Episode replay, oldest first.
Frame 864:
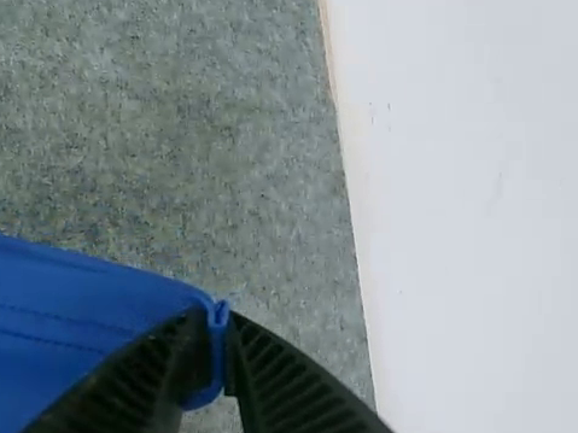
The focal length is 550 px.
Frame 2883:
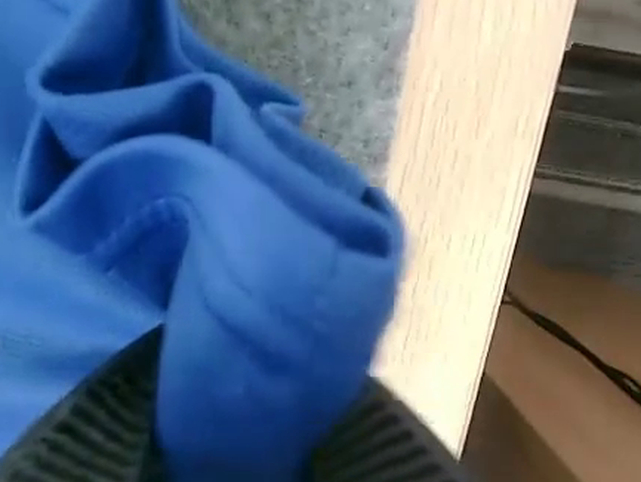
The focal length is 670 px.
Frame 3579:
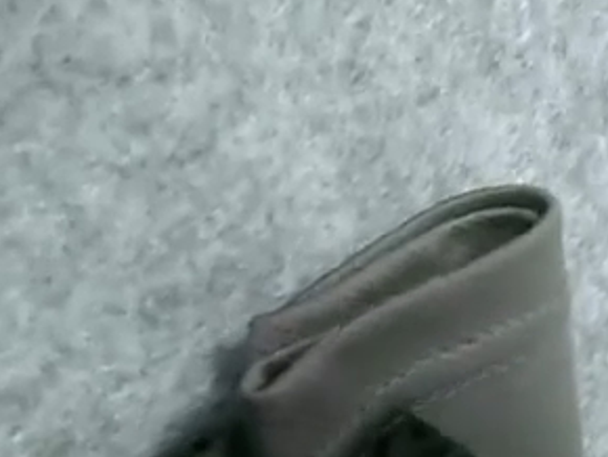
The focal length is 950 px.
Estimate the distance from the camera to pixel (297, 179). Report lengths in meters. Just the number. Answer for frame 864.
0.358
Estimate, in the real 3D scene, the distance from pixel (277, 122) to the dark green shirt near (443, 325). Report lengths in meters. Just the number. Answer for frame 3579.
0.036
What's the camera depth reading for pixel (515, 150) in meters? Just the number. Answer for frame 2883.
0.148
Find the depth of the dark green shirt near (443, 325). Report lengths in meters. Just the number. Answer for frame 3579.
0.130
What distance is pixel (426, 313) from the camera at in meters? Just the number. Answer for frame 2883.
0.155
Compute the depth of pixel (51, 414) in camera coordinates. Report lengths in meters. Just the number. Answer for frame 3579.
0.114
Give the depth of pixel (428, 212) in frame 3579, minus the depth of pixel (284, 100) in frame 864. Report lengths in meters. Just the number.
-0.223
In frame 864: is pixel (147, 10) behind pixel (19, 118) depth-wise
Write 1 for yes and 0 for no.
1
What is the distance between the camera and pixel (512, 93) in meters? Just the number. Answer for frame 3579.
0.150
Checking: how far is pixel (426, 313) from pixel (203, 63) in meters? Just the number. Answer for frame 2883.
0.074
